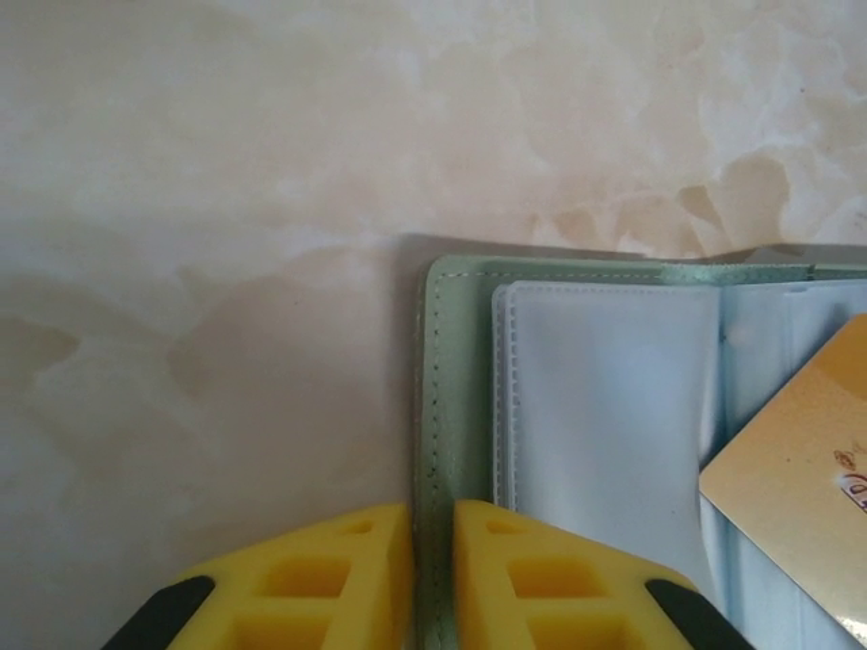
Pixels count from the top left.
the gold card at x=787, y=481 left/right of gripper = right
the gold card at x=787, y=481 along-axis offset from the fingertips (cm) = 1.7
